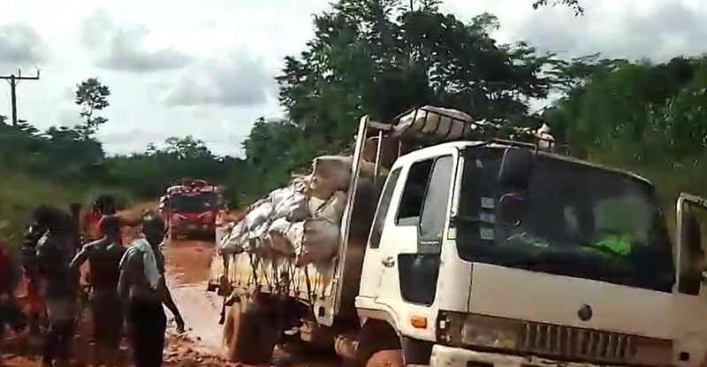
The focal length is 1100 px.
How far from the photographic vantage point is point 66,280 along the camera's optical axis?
9.48 metres

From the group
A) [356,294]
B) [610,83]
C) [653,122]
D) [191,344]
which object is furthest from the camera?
[610,83]

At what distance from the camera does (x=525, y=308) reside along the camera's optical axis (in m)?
6.21

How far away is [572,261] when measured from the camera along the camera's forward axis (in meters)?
6.35

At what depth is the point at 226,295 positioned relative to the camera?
12.1m

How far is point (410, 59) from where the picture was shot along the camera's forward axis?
27562 mm

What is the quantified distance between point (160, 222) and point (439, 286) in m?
2.98

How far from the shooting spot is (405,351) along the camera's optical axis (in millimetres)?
6648

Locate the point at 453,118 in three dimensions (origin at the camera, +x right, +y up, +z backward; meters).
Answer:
(0.77, 0.49, -8.42)

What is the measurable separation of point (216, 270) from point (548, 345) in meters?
6.90

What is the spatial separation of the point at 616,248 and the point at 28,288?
6944 millimetres

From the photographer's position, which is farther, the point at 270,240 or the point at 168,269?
the point at 168,269

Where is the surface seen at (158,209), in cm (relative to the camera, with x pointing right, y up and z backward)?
(-623, -82, -3525)

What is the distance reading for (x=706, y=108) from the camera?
17.3 m

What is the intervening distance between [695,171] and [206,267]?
41.5 feet

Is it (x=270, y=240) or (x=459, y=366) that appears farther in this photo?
(x=270, y=240)

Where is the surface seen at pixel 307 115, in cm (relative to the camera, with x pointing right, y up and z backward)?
(-129, 192, -3119)

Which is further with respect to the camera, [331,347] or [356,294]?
[331,347]

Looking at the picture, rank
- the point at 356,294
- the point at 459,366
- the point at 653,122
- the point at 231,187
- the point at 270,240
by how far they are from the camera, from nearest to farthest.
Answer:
the point at 459,366, the point at 356,294, the point at 270,240, the point at 653,122, the point at 231,187

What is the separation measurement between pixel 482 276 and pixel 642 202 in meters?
1.43

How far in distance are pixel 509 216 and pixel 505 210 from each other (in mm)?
44

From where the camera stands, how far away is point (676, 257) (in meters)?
6.60

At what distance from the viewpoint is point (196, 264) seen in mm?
26328
